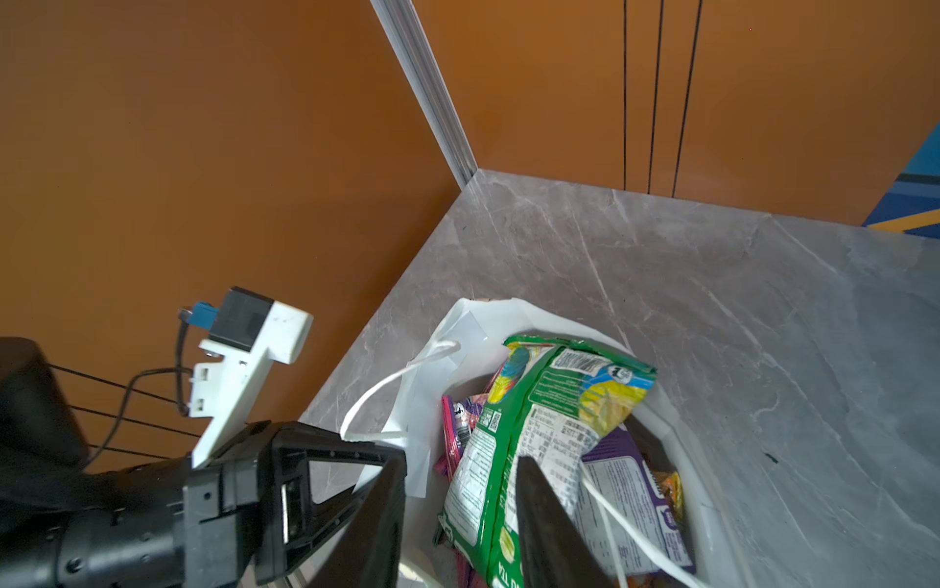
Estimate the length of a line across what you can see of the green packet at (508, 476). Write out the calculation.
True size: about 14.3 cm
Edge pixels: (462, 553), (591, 342)
Size in the image = sqrt((591 - 462)^2 + (553 - 342)^2) = 247 px
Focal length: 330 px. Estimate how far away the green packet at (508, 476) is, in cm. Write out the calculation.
Distance = focal length * true size / size in the image = 330 * 14.3 / 247 = 19.1 cm
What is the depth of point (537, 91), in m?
0.516
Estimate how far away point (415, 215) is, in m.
0.695
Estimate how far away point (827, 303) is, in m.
0.372
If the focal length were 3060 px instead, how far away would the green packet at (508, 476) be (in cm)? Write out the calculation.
Distance = focal length * true size / size in the image = 3060 * 14.3 / 247 = 177.2 cm
